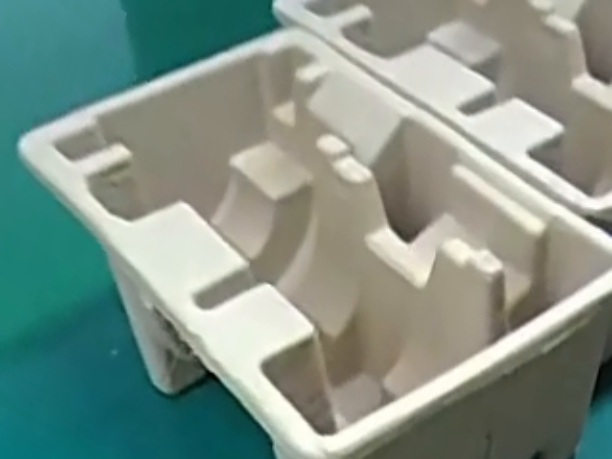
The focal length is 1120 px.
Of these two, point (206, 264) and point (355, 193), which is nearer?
point (206, 264)

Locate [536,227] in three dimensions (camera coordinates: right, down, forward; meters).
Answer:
(0.086, -0.001, 0.412)

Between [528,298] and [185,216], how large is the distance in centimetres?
13.5

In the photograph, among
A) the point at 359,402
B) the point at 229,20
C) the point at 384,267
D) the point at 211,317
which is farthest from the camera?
the point at 229,20

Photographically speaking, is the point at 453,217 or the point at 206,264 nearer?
the point at 206,264

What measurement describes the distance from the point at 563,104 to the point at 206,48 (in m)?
0.768

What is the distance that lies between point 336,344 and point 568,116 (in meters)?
0.172

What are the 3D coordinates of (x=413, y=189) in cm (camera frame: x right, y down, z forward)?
(4.6, -1.7, 47.8)

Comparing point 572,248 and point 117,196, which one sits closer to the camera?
point 572,248

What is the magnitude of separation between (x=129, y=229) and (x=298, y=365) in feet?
0.285

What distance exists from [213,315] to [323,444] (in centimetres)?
7.0

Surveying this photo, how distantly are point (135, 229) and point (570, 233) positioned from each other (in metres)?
0.160

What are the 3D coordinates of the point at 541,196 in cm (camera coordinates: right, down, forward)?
(8.9, -1.2, 41.5)

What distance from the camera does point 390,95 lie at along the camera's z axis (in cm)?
47.7

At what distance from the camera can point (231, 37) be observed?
1.211m

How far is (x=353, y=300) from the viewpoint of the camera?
0.469m

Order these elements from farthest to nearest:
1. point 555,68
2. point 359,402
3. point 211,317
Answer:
point 555,68 → point 359,402 → point 211,317

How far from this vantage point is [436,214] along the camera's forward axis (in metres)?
0.466

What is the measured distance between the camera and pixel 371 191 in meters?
0.447

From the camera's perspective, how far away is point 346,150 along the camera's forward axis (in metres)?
0.452

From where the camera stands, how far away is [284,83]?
514mm

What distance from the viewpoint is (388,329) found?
46.3 cm

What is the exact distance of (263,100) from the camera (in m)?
0.536
